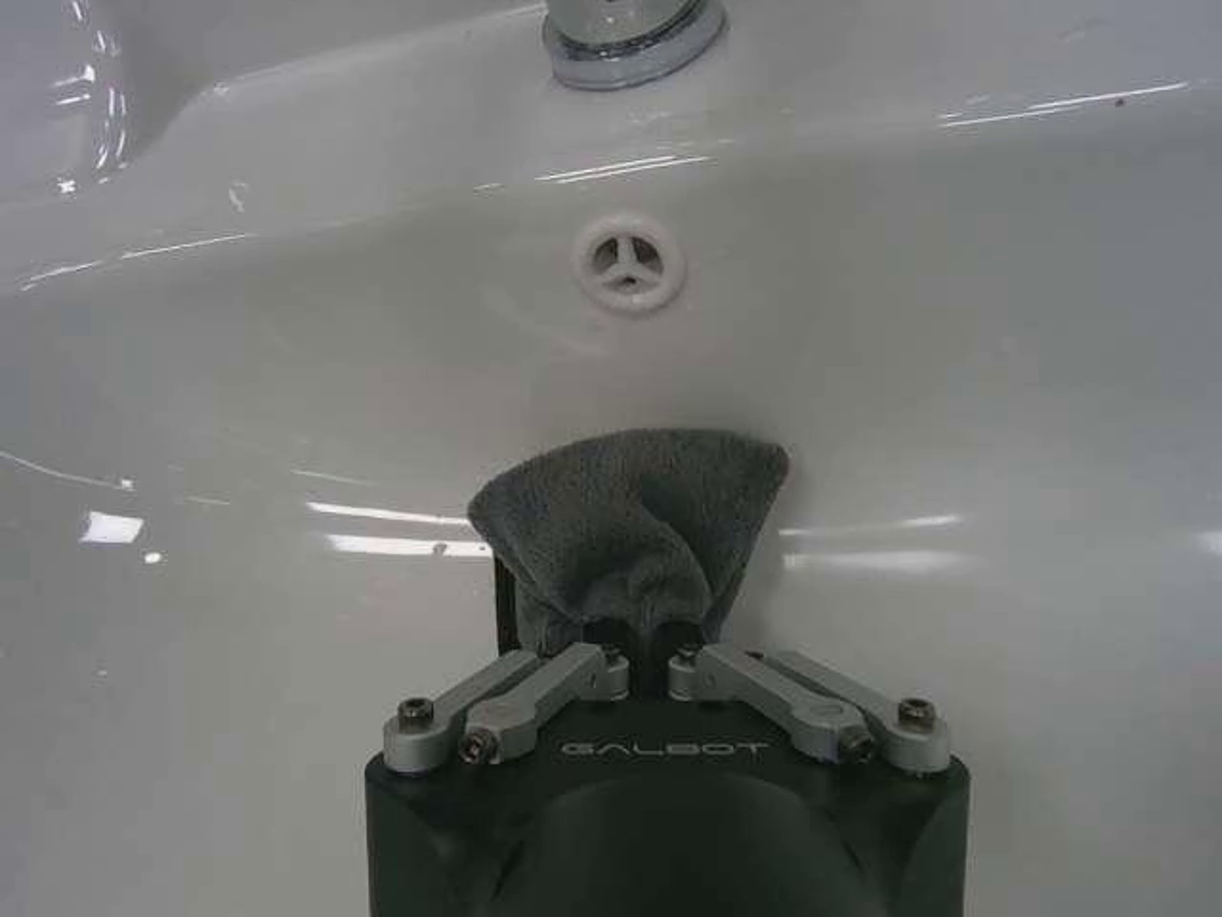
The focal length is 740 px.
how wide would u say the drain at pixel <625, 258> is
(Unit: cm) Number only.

2.6

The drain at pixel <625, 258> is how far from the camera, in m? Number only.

0.171

